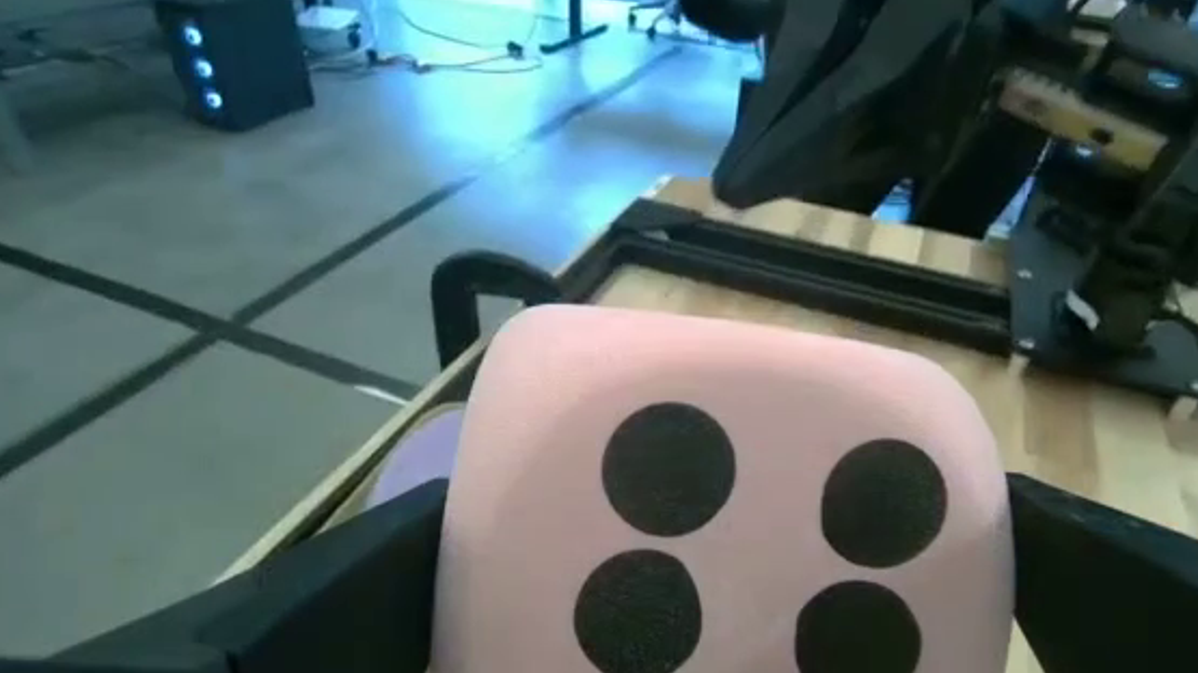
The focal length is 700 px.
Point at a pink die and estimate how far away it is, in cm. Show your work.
Location: (724, 589)
Edges: (443, 534), (1009, 534)
Span in the image = 1009 - 443 = 566 px
Real span: about 7.5 cm
Depth = focal length * real span / span in the image = 700 * 7.5 / 566 = 9.3 cm
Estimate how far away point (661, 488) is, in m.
0.09
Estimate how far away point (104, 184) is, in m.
2.53
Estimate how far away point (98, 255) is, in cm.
215.9
